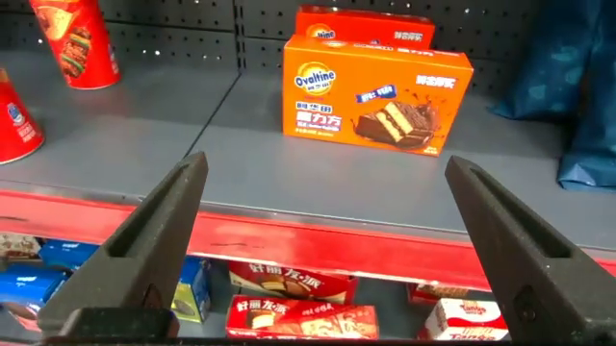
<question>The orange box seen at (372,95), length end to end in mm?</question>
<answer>155 mm</answer>
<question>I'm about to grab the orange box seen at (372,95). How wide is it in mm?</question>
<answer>94 mm</answer>
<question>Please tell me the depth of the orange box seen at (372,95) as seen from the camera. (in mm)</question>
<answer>276 mm</answer>
